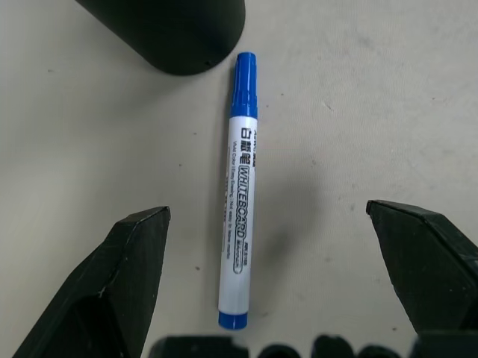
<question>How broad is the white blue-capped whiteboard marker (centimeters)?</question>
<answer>1.2 cm</answer>
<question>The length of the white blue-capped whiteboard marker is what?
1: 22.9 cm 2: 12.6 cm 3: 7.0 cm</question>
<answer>2</answer>
